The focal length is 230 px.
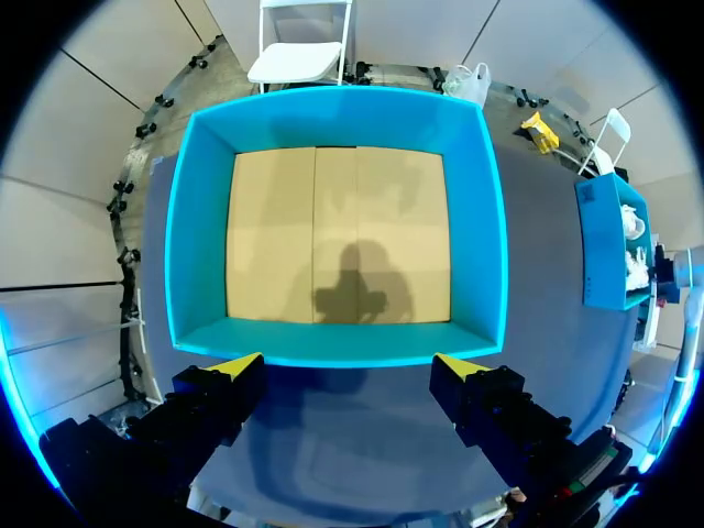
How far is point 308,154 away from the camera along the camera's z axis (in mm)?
337

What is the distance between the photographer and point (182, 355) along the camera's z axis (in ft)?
1.118

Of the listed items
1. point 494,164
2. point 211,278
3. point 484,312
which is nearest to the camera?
point 494,164

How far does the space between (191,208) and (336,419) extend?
0.395 meters

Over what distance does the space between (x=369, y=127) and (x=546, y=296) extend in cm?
45.4

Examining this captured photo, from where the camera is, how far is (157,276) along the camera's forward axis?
1.121 ft

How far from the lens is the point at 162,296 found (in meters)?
0.342

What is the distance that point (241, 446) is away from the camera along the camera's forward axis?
0.341 m

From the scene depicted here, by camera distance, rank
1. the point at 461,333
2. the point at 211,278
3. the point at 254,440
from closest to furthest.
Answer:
the point at 461,333 < the point at 211,278 < the point at 254,440

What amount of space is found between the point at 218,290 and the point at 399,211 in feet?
0.994

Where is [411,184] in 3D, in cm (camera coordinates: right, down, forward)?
(9.7, -13.3, 33.9)

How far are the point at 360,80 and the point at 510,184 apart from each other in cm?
127.3

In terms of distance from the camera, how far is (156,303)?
34.1 centimetres

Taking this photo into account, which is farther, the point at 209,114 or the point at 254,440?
the point at 254,440

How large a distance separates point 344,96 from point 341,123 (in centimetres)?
5.8

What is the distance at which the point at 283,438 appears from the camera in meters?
0.341

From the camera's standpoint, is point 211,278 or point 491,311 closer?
point 491,311

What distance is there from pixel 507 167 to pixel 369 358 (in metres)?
0.425

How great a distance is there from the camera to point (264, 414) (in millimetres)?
342

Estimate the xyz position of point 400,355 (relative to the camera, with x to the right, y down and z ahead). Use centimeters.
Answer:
(5.0, 8.5, 21.3)

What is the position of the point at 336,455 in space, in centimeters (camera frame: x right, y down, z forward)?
(-2.7, 36.0, 34.2)

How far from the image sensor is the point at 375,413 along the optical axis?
13.48 inches

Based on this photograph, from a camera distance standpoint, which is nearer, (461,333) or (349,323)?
(461,333)
